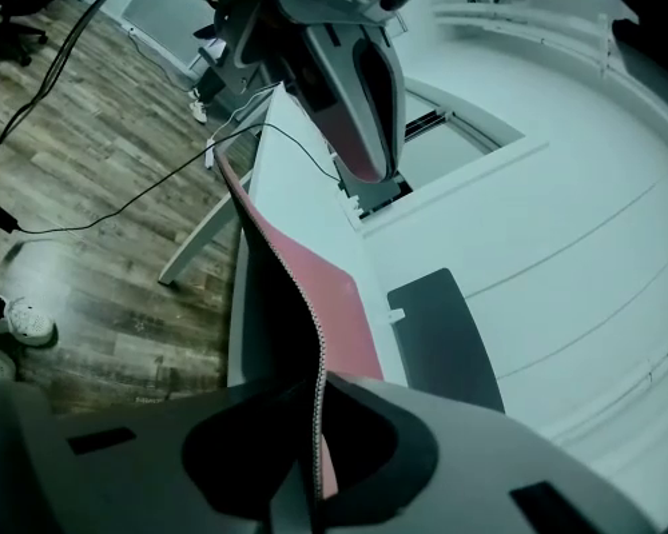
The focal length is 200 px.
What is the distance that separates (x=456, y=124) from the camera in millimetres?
1135

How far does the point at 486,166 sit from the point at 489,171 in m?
0.03

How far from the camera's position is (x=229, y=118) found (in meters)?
1.72

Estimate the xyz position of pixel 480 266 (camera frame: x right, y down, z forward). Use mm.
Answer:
(552, -2, 680)

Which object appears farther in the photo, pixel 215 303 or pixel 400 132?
pixel 215 303

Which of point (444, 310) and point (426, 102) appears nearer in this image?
point (444, 310)

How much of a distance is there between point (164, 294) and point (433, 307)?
100.0 cm

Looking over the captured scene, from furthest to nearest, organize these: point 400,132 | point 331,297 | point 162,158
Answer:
point 162,158
point 331,297
point 400,132

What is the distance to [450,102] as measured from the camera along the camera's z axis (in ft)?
3.59

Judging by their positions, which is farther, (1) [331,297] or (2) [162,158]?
(2) [162,158]

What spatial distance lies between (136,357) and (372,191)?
118.8 centimetres

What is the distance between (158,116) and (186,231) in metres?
0.95

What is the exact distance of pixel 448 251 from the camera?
75.6 centimetres

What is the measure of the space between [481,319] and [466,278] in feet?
0.52

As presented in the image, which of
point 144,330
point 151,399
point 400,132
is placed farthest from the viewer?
point 144,330

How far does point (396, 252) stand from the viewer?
85.9 cm

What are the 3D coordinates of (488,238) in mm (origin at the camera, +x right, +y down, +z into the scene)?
(603, -110, 689)

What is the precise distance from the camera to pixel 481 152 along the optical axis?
38.50 inches

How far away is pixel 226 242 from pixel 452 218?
1.19 meters

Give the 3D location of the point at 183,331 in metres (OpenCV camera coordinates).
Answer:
(-0.609, 0.269, 0.672)

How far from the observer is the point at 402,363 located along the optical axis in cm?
56.9

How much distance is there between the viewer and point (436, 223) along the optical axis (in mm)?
810

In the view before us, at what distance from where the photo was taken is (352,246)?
0.64 meters
